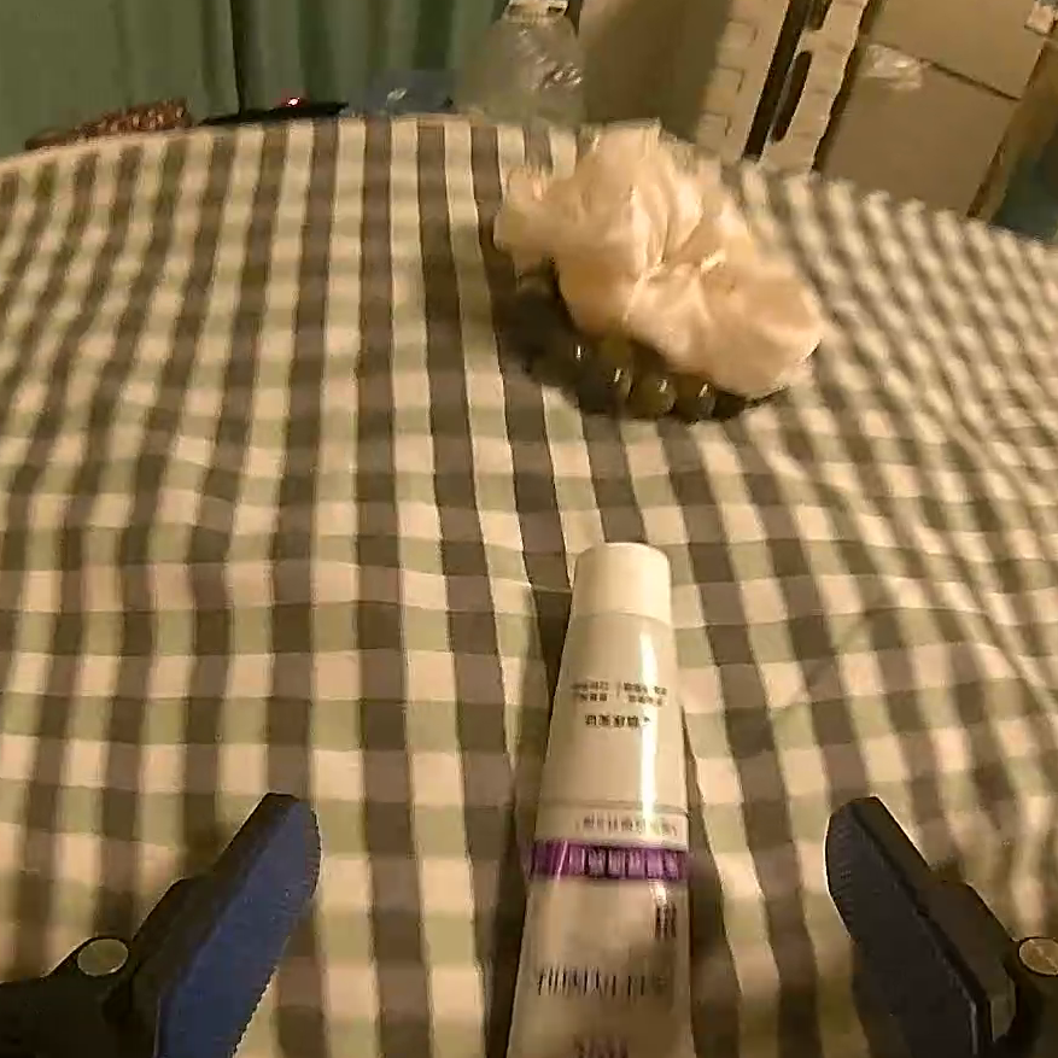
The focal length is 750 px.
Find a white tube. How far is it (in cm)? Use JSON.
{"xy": [602, 1023], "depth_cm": 10.6}
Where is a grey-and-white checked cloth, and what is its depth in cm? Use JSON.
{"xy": [193, 501], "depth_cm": 14.8}
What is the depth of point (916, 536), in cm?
17.5
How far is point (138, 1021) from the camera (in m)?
0.061
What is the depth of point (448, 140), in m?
0.233
